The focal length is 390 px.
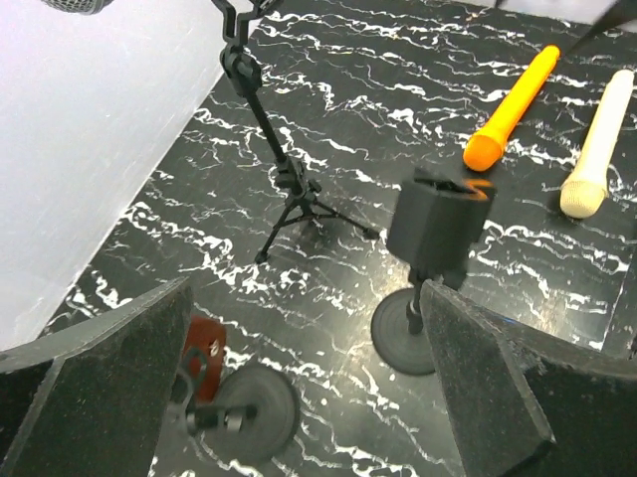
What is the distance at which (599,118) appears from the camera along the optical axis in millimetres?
520

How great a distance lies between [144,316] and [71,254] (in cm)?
60.6

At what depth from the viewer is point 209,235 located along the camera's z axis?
61.3 centimetres

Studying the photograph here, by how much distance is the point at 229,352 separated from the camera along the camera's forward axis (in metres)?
0.537

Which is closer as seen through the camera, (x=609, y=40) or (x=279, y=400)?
(x=279, y=400)

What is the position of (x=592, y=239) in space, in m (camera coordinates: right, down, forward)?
(0.360, -0.002, 0.493)

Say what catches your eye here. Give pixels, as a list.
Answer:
- round-base stand (248,407)

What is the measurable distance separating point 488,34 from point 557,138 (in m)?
0.227

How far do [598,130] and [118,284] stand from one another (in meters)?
0.727

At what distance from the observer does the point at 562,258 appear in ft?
1.615

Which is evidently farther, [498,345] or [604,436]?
[498,345]

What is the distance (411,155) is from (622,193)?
27.9 centimetres

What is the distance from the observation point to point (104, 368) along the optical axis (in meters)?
0.087

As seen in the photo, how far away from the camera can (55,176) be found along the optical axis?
546 mm

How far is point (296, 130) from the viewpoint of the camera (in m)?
0.653

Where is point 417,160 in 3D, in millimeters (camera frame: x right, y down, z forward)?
(160, -122, 586)

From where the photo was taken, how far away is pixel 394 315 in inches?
19.97

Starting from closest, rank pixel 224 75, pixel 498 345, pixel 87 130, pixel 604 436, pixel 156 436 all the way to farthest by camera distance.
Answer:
pixel 604 436, pixel 498 345, pixel 156 436, pixel 87 130, pixel 224 75
